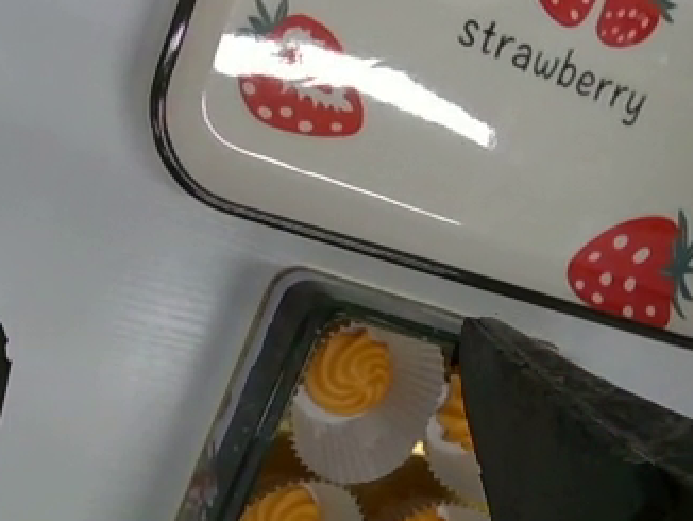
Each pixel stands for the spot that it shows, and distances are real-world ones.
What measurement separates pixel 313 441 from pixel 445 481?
6.9cm

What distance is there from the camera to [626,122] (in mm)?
410

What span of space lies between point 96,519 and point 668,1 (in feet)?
1.164

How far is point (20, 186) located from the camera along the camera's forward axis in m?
0.311

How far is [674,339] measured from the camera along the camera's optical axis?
45.0 centimetres

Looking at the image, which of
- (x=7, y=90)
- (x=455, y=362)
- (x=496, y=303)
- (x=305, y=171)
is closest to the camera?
(x=7, y=90)

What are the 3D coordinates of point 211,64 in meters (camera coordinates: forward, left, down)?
(0.323, 0.053, -0.077)

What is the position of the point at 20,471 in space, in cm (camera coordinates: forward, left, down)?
(34.8, 14.1, 9.1)

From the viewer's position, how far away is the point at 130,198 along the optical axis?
12.97 inches

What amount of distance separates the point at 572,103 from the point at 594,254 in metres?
0.079

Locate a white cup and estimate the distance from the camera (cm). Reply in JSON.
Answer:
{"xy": [368, 432], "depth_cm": 39.2}

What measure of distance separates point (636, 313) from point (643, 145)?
0.085 meters

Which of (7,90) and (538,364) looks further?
(7,90)

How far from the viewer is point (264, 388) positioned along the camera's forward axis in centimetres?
33.9

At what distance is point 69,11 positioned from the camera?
29.8cm

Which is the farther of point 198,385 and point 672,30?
point 672,30

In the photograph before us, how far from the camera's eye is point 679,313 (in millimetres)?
454

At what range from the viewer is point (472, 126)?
37.8 centimetres
